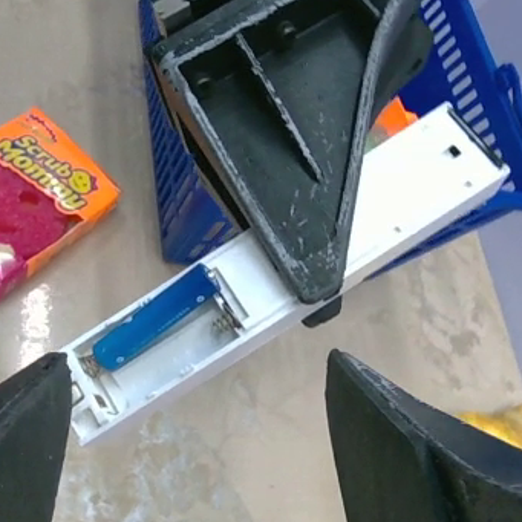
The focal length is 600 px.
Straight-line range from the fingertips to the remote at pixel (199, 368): 2.7 cm.
